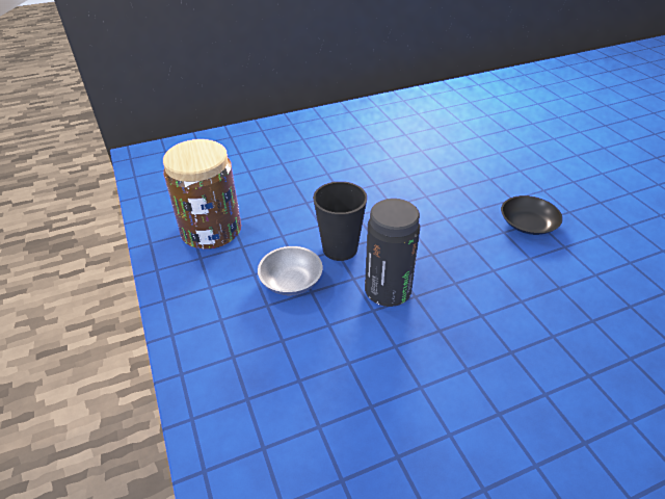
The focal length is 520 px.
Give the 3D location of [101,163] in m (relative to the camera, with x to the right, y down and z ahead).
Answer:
(-1.091, -0.404, 2.467)

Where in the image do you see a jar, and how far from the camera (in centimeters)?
(203,193), 67.1 centimeters

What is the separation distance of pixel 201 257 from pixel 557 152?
0.63 m

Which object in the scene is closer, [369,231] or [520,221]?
[369,231]

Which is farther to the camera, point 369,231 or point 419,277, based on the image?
point 419,277

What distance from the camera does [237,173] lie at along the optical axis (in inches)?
34.63

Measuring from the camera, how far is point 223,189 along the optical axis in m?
0.69

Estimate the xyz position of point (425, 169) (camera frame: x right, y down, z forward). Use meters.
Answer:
(0.157, -0.134, 0.881)

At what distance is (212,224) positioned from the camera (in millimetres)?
706

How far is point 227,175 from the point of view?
0.68 m

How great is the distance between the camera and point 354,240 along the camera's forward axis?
0.70 metres

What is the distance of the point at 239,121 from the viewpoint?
1072 millimetres

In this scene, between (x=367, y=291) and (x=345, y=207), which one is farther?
(x=345, y=207)

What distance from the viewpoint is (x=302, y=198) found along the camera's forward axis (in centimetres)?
82.7

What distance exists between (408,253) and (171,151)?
33.9cm

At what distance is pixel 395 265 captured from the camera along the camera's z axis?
1.978ft

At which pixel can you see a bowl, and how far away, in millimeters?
(531,214), 784 millimeters

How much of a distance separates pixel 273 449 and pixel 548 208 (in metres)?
0.53

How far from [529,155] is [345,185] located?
393 millimetres
